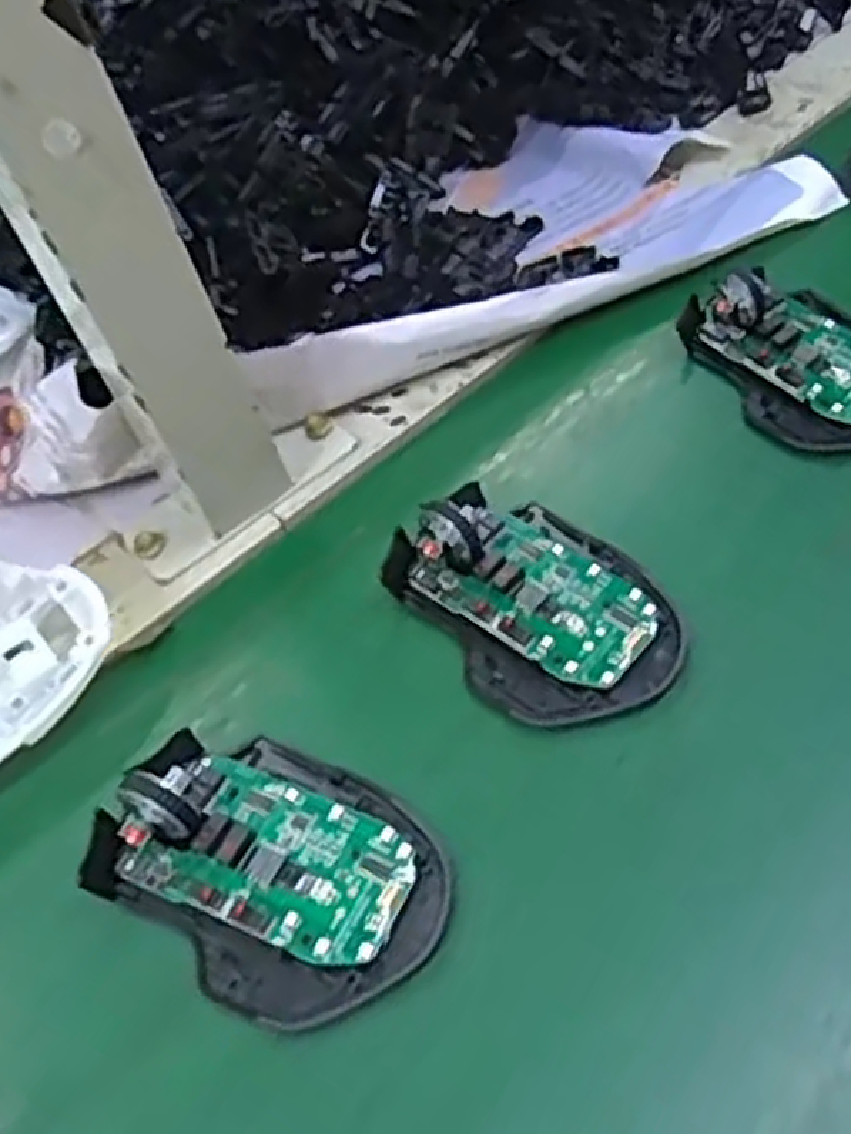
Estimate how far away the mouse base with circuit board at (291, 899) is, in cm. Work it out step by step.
Edges: (146, 760), (402, 982)
True size ≈ 10.3 cm
Apparent size = √((402 − 146)² + (982 − 760)²) = 339 px
Focal length ≈ 1080 px
Depth = focal length × true size / apparent size = 1080 × 10.3 / 339 = 32.8 cm
